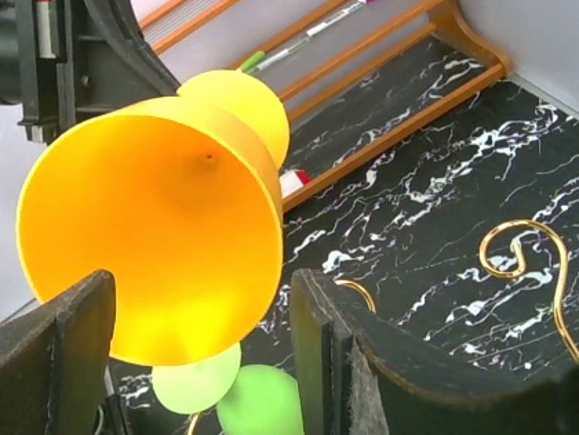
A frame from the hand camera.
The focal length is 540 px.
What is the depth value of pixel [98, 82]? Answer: Approximately 11.5 in.
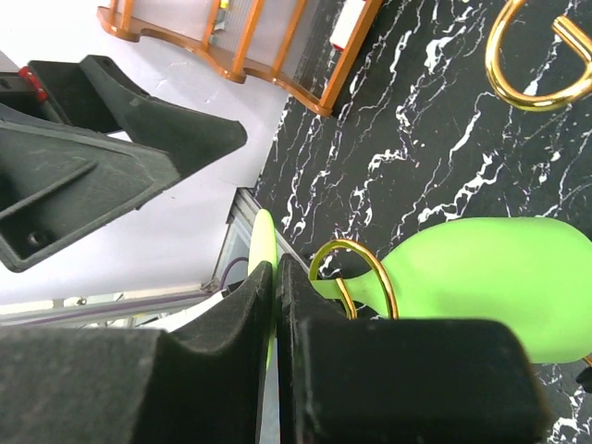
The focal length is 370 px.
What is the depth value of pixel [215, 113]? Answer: Approximately 26.0 in.
